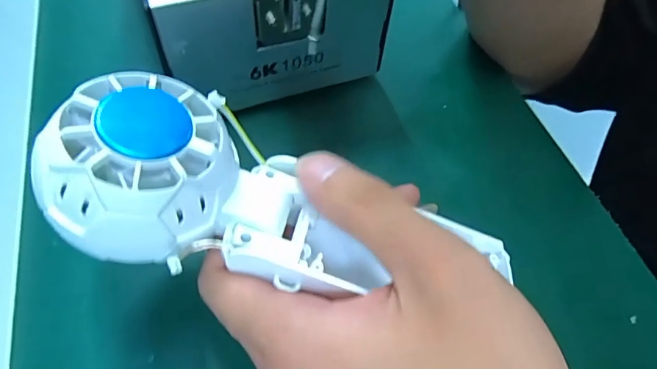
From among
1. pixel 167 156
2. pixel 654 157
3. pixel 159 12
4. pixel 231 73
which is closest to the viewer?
pixel 167 156

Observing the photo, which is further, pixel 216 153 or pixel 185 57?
pixel 185 57

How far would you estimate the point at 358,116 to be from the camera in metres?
0.27

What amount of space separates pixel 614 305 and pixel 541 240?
1.72 inches

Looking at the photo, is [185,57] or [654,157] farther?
[654,157]

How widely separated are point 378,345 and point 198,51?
163 mm

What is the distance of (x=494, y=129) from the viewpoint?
272mm

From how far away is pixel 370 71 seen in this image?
0.28m

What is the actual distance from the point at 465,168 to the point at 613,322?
103 mm

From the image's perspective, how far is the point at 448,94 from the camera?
0.927ft

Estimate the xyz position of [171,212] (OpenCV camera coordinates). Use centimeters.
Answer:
(-4.8, 0.9, 13.3)

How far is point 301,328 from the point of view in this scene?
12.8 cm

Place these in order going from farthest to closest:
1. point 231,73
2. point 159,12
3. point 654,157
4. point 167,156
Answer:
point 654,157 → point 231,73 → point 159,12 → point 167,156

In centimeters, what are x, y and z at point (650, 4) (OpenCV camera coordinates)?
(17.9, -10.0, 24.3)

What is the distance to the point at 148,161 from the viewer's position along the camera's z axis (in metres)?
0.13

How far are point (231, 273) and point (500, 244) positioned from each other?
0.11m

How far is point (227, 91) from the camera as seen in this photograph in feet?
0.79

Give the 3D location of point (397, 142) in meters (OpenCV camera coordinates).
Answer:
(0.042, -0.025, 0.262)

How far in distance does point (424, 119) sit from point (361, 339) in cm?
17.8

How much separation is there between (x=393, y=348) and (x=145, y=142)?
0.307 feet

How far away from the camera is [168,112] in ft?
0.46

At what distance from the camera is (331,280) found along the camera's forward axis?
0.14 m

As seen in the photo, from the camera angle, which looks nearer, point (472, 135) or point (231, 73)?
point (231, 73)
